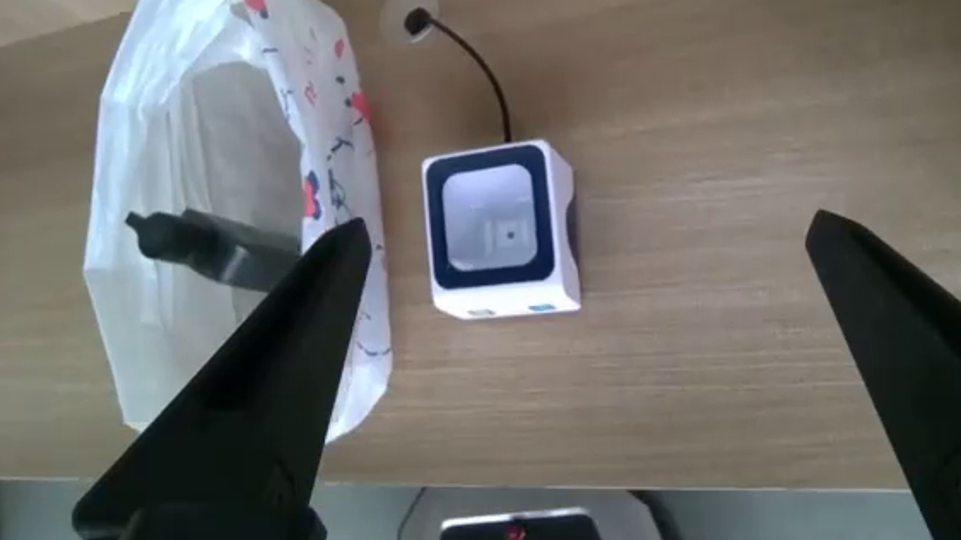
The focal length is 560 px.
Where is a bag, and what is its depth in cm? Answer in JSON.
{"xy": [233, 108], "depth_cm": 48.5}
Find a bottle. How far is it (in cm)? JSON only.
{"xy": [245, 257], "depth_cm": 40.9}
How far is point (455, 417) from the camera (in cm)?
41.3
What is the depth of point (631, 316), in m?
0.39
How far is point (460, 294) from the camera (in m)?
0.37
